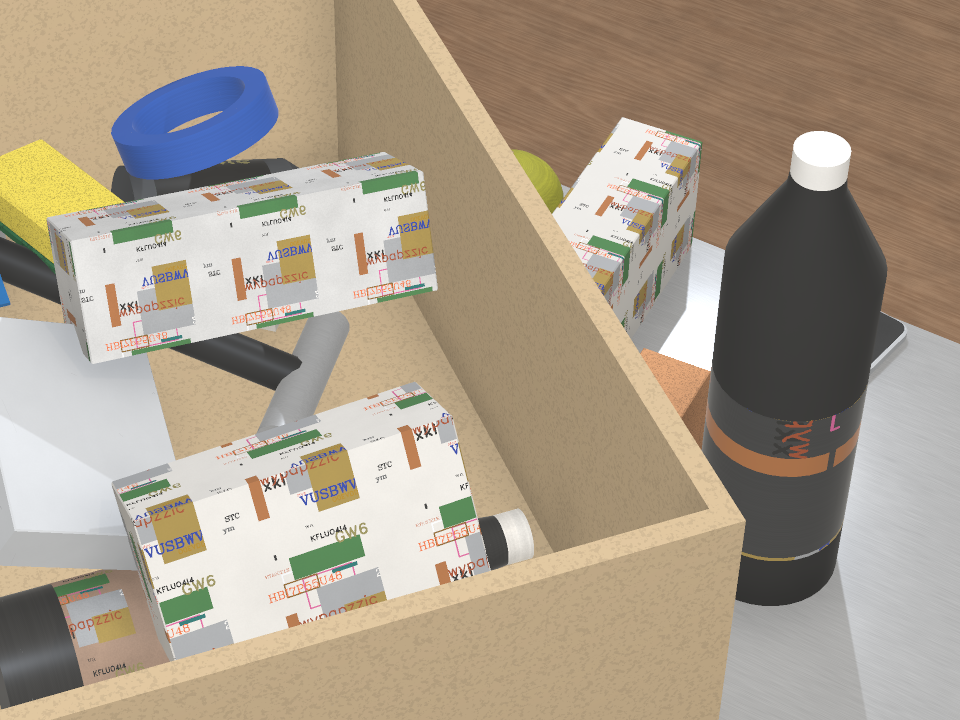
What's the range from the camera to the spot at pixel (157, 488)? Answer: Depth: 4.2 ft.
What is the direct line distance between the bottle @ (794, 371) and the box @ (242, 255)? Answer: Around 1.0 ft.
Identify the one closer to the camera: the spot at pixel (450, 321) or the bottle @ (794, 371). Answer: The bottle @ (794, 371) is nearer the lens.
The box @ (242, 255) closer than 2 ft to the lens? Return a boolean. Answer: false
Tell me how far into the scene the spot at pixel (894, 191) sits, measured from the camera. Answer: Approximately 10.5 ft.
